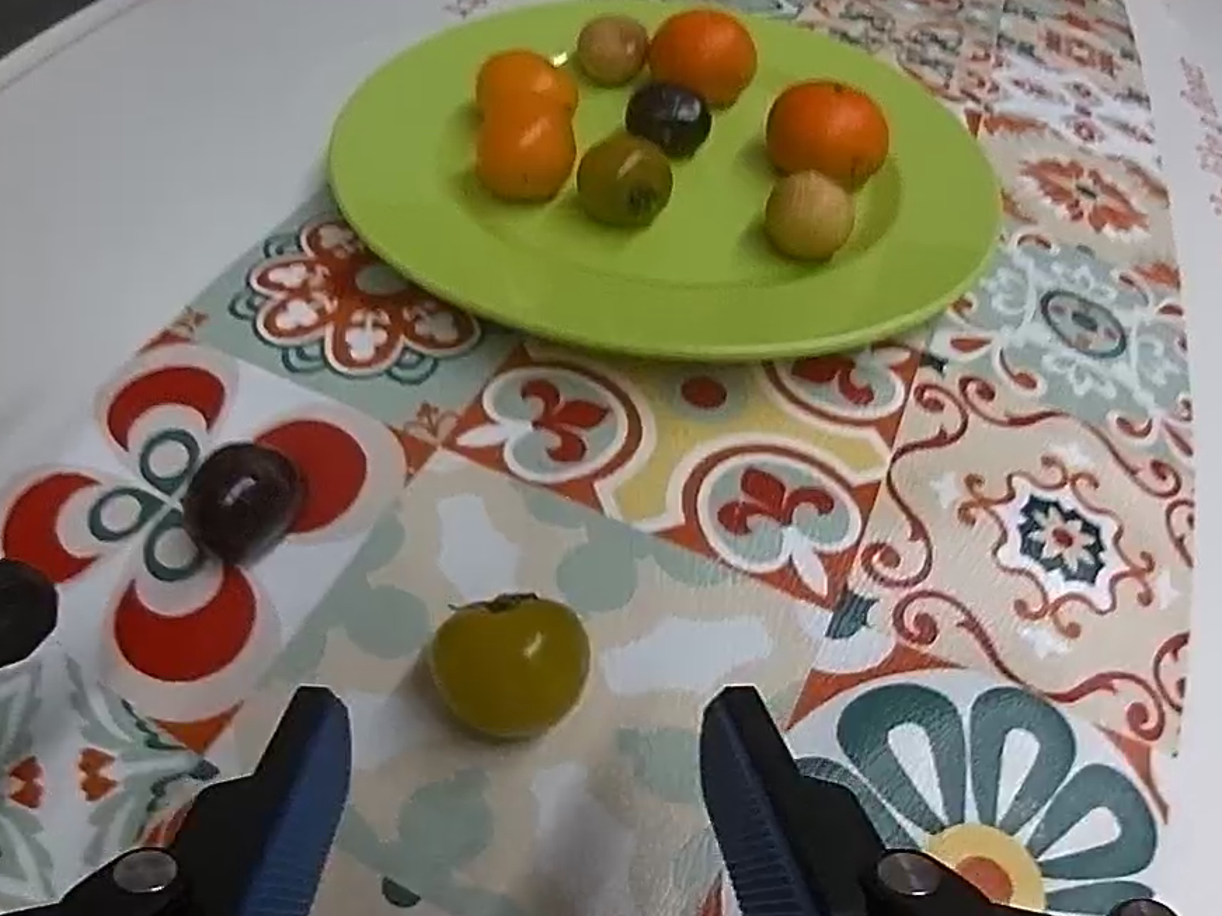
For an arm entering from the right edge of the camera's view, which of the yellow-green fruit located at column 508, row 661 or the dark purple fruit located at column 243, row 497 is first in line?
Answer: the yellow-green fruit
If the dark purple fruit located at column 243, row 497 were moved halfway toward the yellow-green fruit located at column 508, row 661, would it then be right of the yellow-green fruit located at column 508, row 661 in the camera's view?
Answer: no
